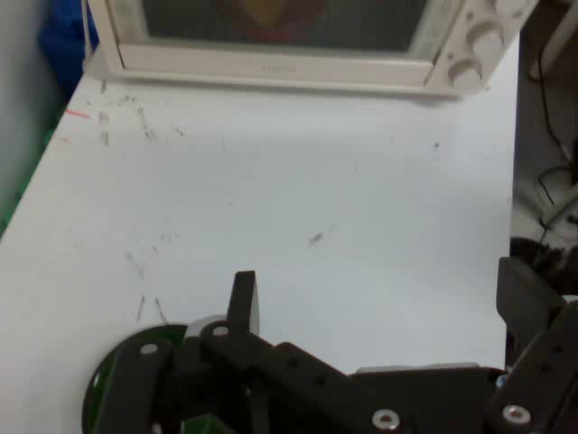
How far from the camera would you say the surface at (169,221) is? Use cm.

around 63.6 cm

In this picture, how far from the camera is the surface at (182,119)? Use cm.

around 70.7 cm

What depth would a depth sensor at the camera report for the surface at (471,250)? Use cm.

around 65.5 cm

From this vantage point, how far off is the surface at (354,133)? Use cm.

around 72.3 cm

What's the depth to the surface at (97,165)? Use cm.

around 66.4 cm

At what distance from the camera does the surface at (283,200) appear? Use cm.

around 66.3 cm

